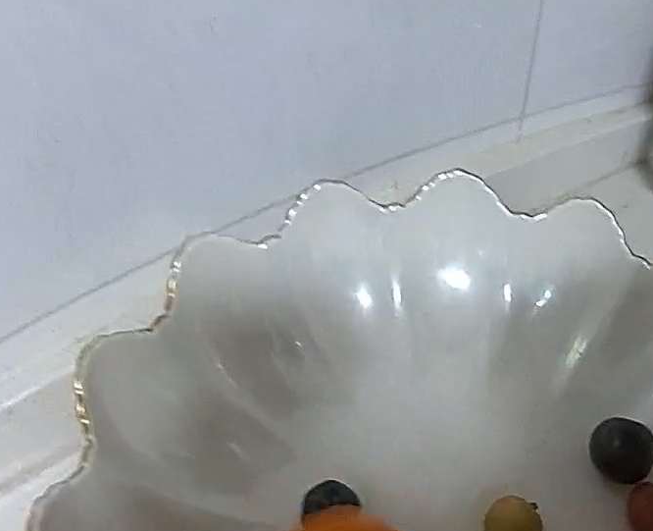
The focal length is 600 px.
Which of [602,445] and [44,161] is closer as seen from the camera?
[44,161]

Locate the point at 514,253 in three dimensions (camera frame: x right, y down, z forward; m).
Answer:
(0.084, -0.007, 0.265)

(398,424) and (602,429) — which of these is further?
(398,424)

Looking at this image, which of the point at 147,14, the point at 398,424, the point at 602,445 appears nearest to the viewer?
the point at 147,14

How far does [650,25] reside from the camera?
1.168ft

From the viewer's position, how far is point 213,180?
0.798 ft

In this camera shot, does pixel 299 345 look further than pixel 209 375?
Yes

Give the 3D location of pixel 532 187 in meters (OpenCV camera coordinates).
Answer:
(0.126, -0.051, 0.357)

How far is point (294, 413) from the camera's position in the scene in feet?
0.796

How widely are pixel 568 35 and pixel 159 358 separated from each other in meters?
0.284

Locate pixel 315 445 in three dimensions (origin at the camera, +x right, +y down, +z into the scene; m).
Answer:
(-0.005, 0.073, 0.238)

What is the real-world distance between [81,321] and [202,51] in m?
0.118

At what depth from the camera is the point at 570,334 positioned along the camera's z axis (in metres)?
0.256

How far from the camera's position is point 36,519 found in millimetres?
149

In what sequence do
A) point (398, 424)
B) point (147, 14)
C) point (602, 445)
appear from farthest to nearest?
1. point (398, 424)
2. point (602, 445)
3. point (147, 14)

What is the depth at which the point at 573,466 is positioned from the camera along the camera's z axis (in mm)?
225

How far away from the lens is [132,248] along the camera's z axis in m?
0.238

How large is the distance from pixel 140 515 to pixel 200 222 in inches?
4.83

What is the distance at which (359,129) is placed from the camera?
27.4cm

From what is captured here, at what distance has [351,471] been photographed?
0.758 ft

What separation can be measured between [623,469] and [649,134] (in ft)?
1.001

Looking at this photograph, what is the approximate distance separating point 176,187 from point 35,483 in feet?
0.471

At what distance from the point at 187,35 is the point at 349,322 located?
0.446 feet
